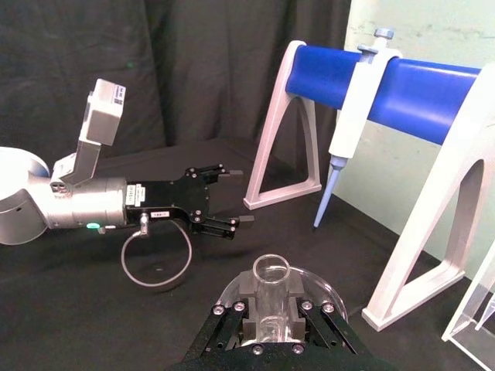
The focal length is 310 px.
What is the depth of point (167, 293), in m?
0.381
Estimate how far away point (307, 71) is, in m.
0.433
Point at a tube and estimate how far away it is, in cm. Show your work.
Position in the image: (271, 268)
Edge pixels: (255, 298), (288, 298)
Apparent span = 288 - 255 = 33 px
Real span ~ 1.5 cm
Distance from the camera = focal length * real span / apparent span = 310 * 1.5 / 33 = 14.1 cm
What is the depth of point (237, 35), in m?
0.731
